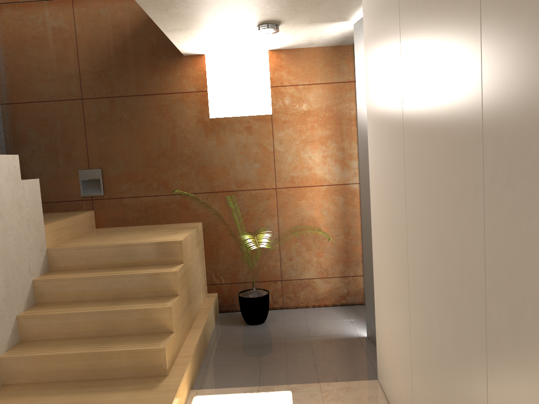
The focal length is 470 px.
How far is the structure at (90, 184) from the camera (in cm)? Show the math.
Edges: (90, 169), (90, 196)
Real span: about 26.5 cm
Apparent span = 196 - 169 = 27 px
Depth = focal length * real span / apparent span = 470 * 26.5 / 27 = 461.3 cm
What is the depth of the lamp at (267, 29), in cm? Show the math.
Edges: (258, 28), (279, 28)
Real span: about 16.2 cm
Apparent span = 279 - 258 = 21 px
Depth = focal length * real span / apparent span = 470 * 16.2 / 21 = 362.6 cm
